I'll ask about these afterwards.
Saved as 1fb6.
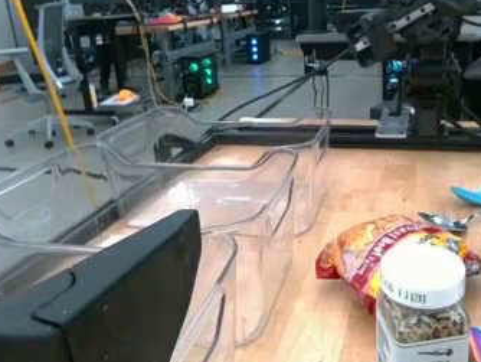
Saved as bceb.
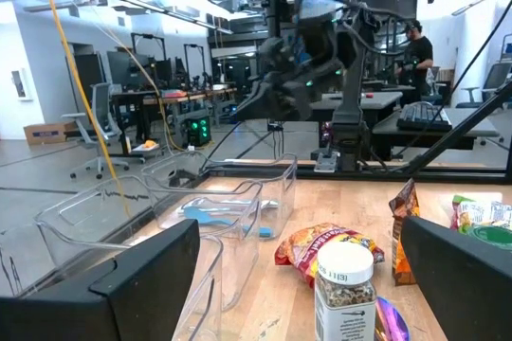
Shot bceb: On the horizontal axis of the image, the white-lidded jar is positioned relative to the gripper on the right.
